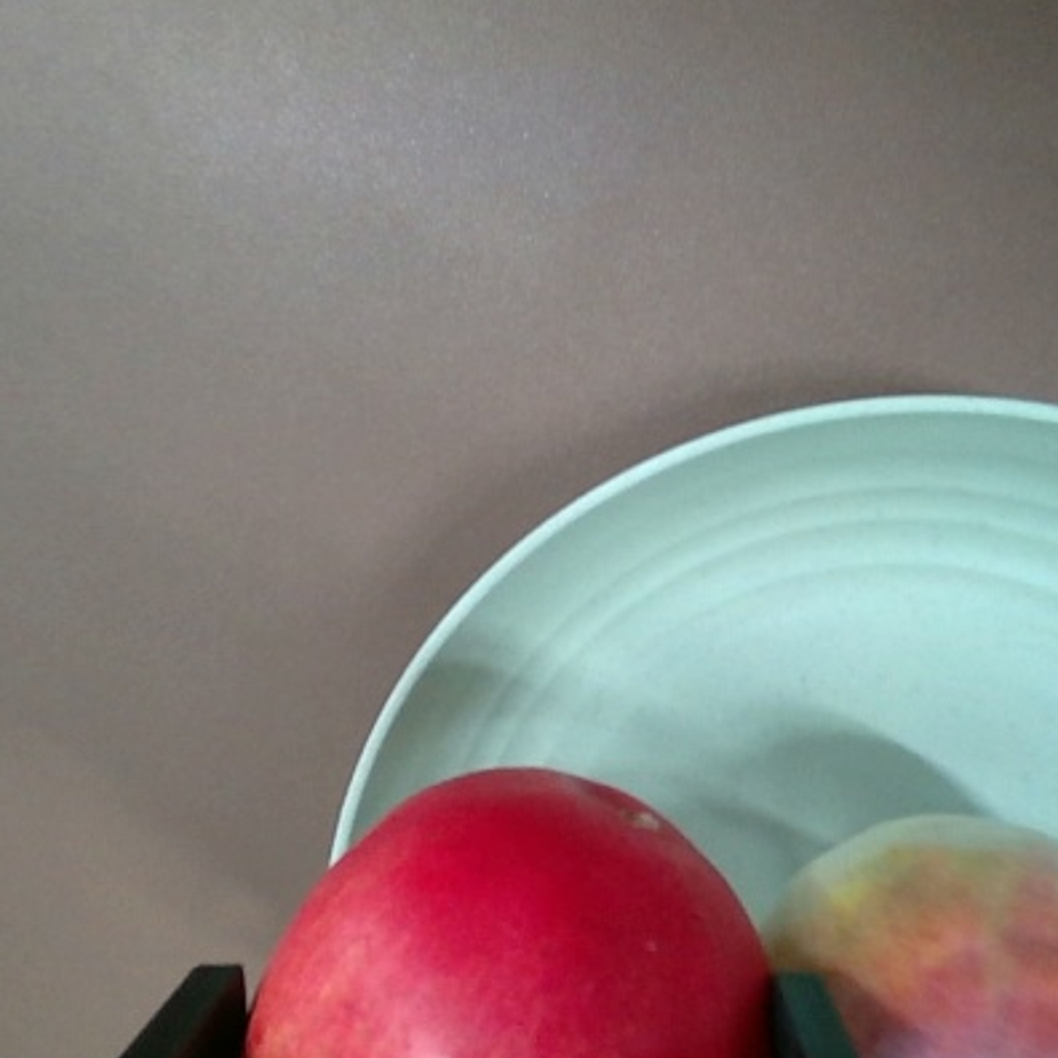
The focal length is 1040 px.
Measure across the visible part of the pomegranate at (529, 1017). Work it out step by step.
True size ≈ 6.9 cm
Edges: (252, 1017), (768, 1017)
Size in the image = 768 - 252 = 516 px
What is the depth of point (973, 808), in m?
0.204
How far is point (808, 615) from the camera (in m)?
0.202
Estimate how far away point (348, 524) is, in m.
0.215
